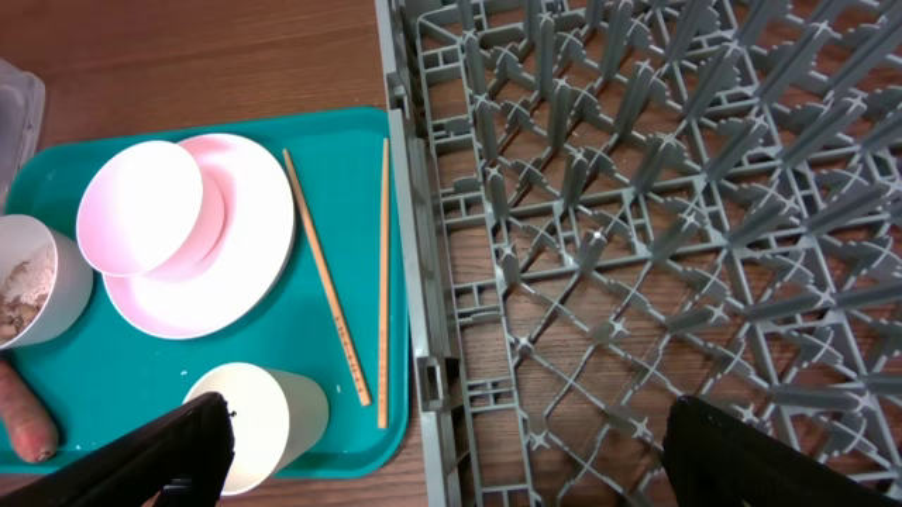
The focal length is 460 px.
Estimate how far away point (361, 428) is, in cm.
34.8
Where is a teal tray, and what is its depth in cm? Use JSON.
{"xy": [104, 373], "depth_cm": 40.0}
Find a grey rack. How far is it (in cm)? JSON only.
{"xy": [671, 140], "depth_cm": 26.6}
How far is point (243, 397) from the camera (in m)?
0.281
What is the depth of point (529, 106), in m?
0.376
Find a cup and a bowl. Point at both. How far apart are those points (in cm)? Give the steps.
Cup: pixel (276, 402), depth ≈ 27.6 cm
Bowl: pixel (151, 209), depth ≈ 42.3 cm
Difference in the image plane ≈ 21.6 cm
Depth difference = 42.3 - 27.6 = 14.7 cm
Distance = √(difference in the image plane² + depth difference²) = √(21.6² + 14.7²) = 26.1 cm
